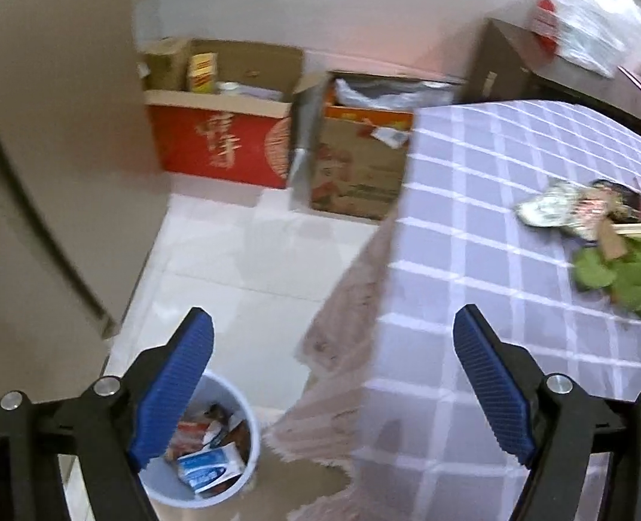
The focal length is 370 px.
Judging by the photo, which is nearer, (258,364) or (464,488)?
(464,488)

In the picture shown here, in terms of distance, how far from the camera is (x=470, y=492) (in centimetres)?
13.3

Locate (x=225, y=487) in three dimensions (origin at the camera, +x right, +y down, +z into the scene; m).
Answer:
(-0.188, 0.453, 0.612)

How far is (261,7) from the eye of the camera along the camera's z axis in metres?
0.885

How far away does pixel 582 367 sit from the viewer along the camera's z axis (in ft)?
0.534

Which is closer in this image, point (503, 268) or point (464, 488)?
point (464, 488)

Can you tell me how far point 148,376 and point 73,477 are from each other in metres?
0.922

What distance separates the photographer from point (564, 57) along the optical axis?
0.670 m

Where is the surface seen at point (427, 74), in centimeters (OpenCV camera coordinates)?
(32.7, -56.3, 99.2)

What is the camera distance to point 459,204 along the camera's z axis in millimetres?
226

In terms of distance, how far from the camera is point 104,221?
71.2cm

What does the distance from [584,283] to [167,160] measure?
1191 mm

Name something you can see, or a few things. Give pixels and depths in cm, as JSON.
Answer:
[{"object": "white bin", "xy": [206, 455], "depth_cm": 64.3}, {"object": "dark sideboard", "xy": [571, 84], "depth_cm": 57.2}, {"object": "green scraps", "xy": [625, 276], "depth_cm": 17.9}]

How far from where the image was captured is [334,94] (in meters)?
0.912

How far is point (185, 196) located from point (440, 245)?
1075mm

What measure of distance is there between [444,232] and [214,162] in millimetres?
1035

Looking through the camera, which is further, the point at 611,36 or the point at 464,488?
the point at 611,36

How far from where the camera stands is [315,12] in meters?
0.884
